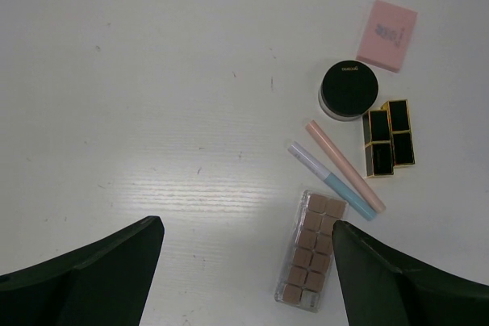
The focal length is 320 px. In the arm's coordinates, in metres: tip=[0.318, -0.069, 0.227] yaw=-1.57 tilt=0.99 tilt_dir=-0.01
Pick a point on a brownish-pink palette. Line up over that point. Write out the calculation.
Brownish-pink palette: pixel (309, 259)
Spot straight below the gripper: (252, 225)
Error right in the image ≈ 0.064 m
Error up in the image ≈ -0.037 m
Image right, in the arm's axes = (cos(yaw), sin(yaw)) = (cos(-1.57), sin(-1.57)) = (0.001, -1.000)
Image up, in the arm's axes = (-sin(yaw), cos(yaw)) = (1.000, 0.001)
Move = error right × image right + error up × image up = 0.064 × (0.001, -1.000) + (-0.037) × (1.000, 0.001) = (-0.037, -0.064) m
New position = tip + move = (0.318, -0.069) + (-0.037, -0.064) = (0.281, -0.133) m
Distance to move = √((-0.037)² + (-0.064)²) = 0.074 m
Lined up to begin with (within 0.02 m)? 0.074 ≥ 0.02, so no
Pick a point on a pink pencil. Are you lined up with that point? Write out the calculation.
Pink pencil: pixel (315, 130)
Spot straight below the gripper: (252, 225)
Error right in the image ≈ 0.072 m
Error up in the image ≈ 0.109 m
Image right, in the arm's axes = (cos(yaw), sin(yaw)) = (cos(-1.57), sin(-1.57)) = (0.001, -1.000)
Image up, in the arm's axes = (-sin(yaw), cos(yaw)) = (1.000, 0.001)
Move = error right × image right + error up × image up = 0.072 × (0.001, -1.000) + 0.109 × (1.000, 0.001) = (0.109, -0.072) m
New position = tip + move = (0.318, -0.069) + (0.109, -0.072) = (0.427, -0.141) m
Distance to move = √(0.109² + (-0.072)²) = 0.131 m
Lined up (within 0.02 m)? 0.131 ≥ 0.02, so no
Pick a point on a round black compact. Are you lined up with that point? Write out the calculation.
Round black compact: pixel (348, 90)
Spot straight below the gripper: (252, 225)
Error right in the image ≈ 0.106 m
Error up in the image ≈ 0.147 m
Image right, in the arm's axes = (cos(yaw), sin(yaw)) = (cos(-1.57), sin(-1.57)) = (0.001, -1.000)
Image up, in the arm's axes = (-sin(yaw), cos(yaw)) = (1.000, 0.001)
Move = error right × image right + error up × image up = 0.106 × (0.001, -1.000) + 0.147 × (1.000, 0.001) = (0.147, -0.106) m
New position = tip + move = (0.318, -0.069) + (0.147, -0.106) = (0.465, -0.175) m
Distance to move = √(0.147² + (-0.106)²) = 0.181 m
Lined up (within 0.02 m)? 0.181 ≥ 0.02, so no
